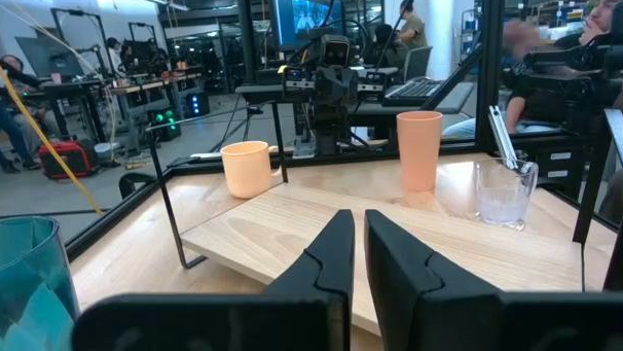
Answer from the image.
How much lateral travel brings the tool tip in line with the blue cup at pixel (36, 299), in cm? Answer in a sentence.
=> Lining my fingers up with the blue cup at pixel (36, 299) takes a sideways move of 16.7 centimetres to the left.
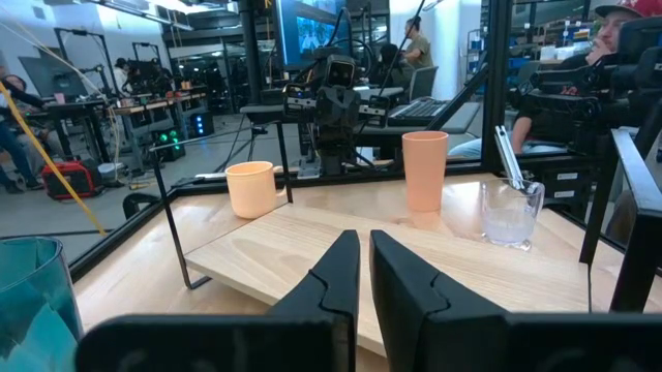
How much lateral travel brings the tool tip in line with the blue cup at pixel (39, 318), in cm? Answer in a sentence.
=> Lining my fingers up with the blue cup at pixel (39, 318) takes a sideways move of 16.7 centimetres to the left.
